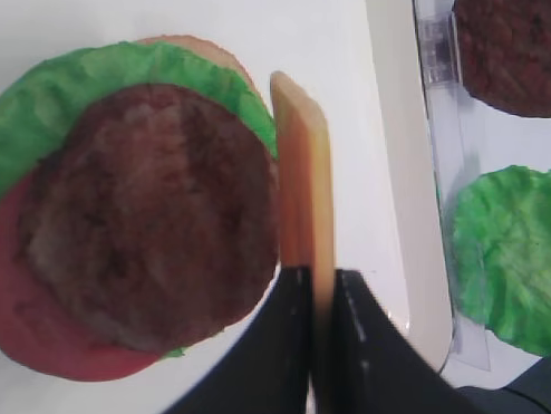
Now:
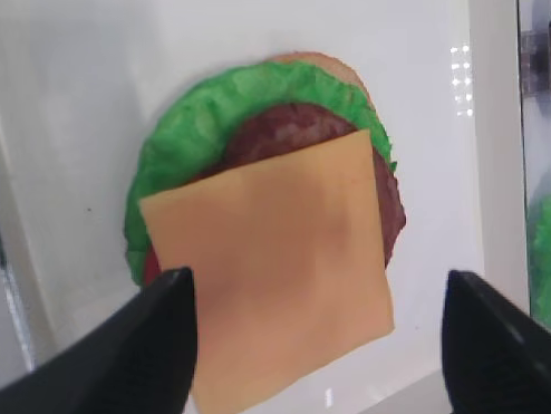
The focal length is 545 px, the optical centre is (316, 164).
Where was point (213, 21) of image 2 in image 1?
[65, 2]
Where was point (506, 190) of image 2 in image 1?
[418, 181]
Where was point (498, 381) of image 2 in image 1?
on the gripper
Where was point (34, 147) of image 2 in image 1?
out of view
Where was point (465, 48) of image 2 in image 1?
[364, 35]
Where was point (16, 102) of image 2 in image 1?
out of view
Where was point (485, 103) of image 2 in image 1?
[389, 91]
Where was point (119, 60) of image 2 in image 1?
out of view
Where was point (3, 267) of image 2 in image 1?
out of view
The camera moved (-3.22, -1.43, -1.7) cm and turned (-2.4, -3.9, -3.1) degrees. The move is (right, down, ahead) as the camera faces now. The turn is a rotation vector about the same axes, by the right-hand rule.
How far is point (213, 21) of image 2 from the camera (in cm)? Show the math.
In image 1: (65, 2)
Lens distortion: small
Corrected for the turn = (65, 2) rotated by (2.4, 3.9, 3.1) degrees = (115, -30)
Shift in x = 115 - 213 = -98 px
Pixels from centre = 115 - 316 = -201 px
Depth = (focal length * move right - pixels from centre * move ahead) / shift = (545 * (-3.22) - (-201) * (-1.7)) / (-98) = (-1754.9 - 341.7) / (-98) = -2096.6 / (-98) = 21.4 cm
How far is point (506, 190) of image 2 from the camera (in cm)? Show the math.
In image 1: (418, 181)
Lens distortion: small
Corrected for the turn = (418, 181) rotated by (2.4, 3.9, 3.1) degrees = (456, 165)
Shift in x = 456 - 506 = -50 px
Pixels from centre = 456 - 316 = 140 px
Depth = (focal length * move right - pixels from centre * move ahead) / shift = (545 * (-3.22) - 140 * (-1.7)) / (-50) = (-1754.9 - (-238)) / (-50) = -1516.9 / (-50) = 30.3 cm
